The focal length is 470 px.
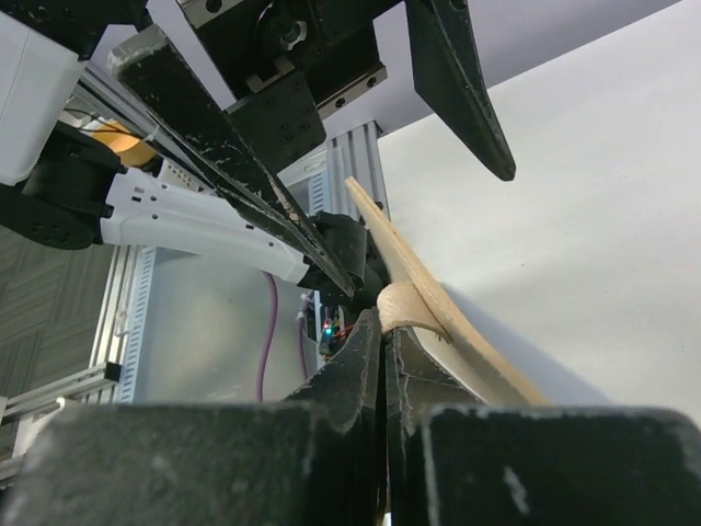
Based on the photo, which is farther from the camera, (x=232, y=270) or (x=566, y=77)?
(x=232, y=270)

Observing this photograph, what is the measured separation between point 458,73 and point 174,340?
69.3cm

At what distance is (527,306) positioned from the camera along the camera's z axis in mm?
513

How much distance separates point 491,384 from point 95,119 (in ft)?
2.29

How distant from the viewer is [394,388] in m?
0.09

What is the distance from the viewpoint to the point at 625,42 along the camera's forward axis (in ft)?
1.96

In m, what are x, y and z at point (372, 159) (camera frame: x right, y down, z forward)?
(0.037, -0.161, 0.736)

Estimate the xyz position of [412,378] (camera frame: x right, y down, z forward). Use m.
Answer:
(0.012, 0.022, 0.089)

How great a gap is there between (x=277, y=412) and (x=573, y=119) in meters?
0.66

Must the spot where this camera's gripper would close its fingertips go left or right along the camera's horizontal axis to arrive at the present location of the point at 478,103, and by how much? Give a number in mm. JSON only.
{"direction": "right", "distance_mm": 44}

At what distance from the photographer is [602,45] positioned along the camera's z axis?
2.017 ft

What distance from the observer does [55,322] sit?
252.4 centimetres

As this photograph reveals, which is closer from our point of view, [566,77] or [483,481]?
[483,481]

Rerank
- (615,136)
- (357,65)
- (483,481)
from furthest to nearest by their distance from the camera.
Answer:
(615,136) > (357,65) > (483,481)

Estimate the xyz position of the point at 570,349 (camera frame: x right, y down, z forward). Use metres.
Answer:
(0.227, 0.089, 0.470)

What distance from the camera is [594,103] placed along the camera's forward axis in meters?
0.58

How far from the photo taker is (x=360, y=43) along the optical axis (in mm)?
225

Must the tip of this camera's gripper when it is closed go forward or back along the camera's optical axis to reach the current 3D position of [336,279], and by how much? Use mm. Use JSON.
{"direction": "forward", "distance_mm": 63}

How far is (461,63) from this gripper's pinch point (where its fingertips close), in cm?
11.7

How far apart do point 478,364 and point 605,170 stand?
20.17 inches

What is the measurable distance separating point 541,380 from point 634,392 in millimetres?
86

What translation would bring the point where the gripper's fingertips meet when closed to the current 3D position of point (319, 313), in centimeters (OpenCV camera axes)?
(-5.1, 5.2, 50.2)

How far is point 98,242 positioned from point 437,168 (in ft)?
1.41

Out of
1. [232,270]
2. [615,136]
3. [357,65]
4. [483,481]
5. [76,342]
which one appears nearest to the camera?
[483,481]

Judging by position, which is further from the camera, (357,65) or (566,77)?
(566,77)

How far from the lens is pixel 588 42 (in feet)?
2.19

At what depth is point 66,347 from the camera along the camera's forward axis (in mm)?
2368
